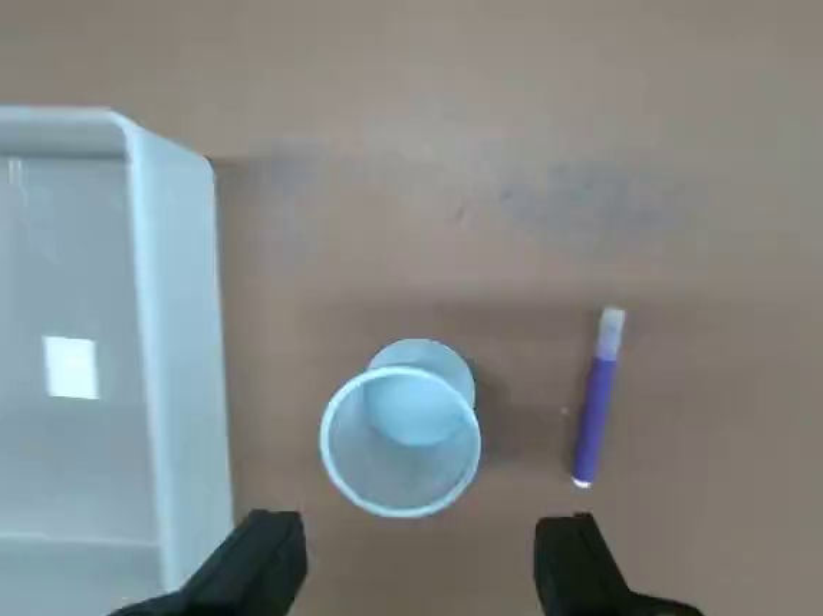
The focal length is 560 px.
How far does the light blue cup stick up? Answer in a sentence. Its top is 3.8 inches up.
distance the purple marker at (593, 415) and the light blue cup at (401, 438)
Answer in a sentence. My estimate is 5.5 inches.
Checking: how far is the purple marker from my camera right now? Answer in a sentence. The purple marker sits about 15.6 inches away.
